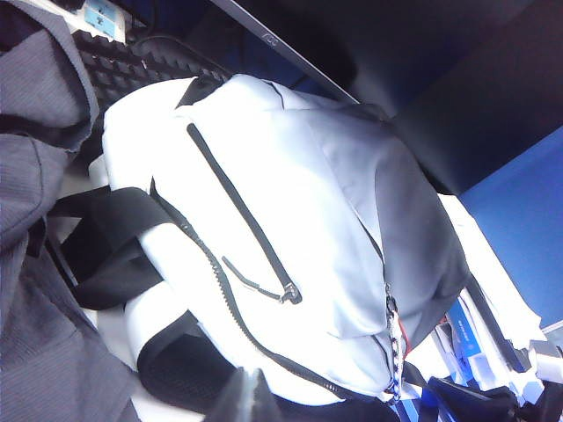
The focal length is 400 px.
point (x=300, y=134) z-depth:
47.5 centimeters
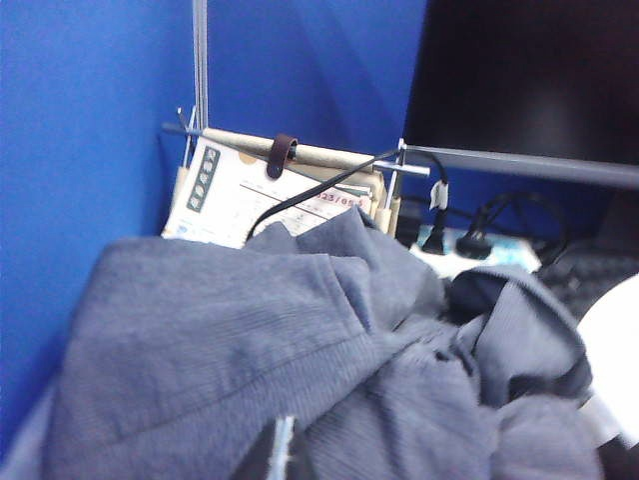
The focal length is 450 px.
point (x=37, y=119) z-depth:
25.0 centimeters
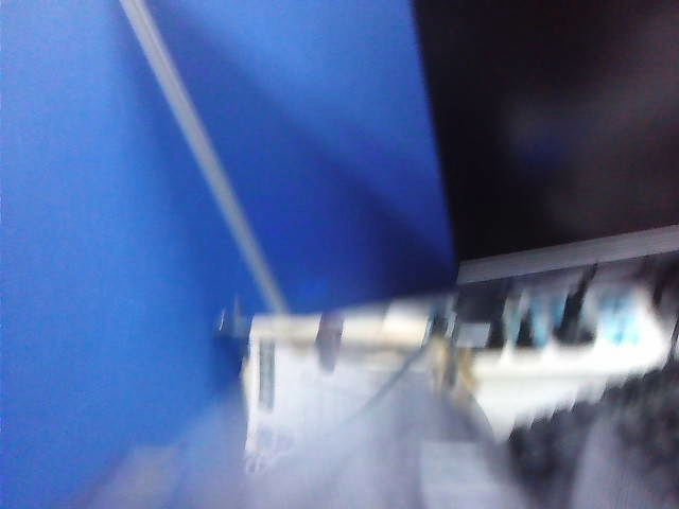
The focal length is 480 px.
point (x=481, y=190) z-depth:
37.4 centimeters
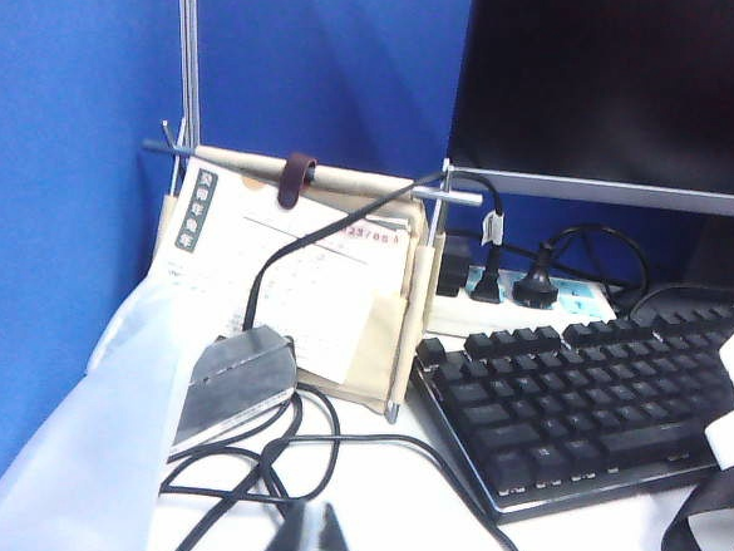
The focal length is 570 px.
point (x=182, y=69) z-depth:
53.4 centimeters
